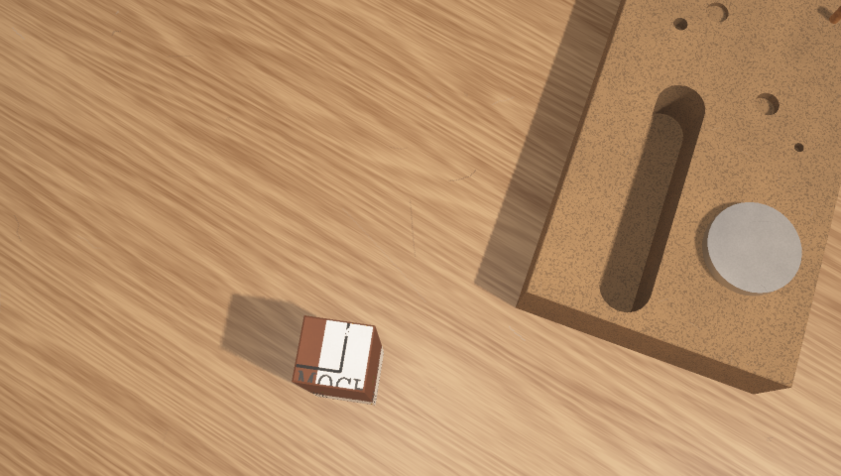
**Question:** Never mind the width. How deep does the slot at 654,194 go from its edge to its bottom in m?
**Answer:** approx. 0.036 metres

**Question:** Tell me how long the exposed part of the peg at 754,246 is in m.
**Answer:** approx. 0.008 metres

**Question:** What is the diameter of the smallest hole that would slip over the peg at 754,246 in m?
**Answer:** approx. 0.047 metres

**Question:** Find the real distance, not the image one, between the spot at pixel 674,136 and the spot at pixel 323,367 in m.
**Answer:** approx. 0.250 metres

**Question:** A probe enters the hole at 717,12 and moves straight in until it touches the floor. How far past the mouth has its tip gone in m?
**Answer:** approx. 0.003 metres

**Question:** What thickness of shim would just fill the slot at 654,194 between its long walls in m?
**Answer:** approx. 0.026 metres

